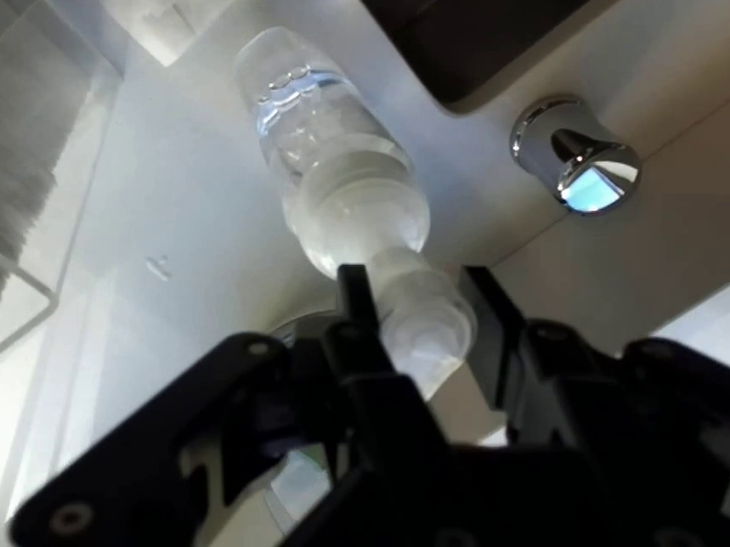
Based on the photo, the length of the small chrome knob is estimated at 7 cm.
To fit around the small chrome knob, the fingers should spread 4 cm.
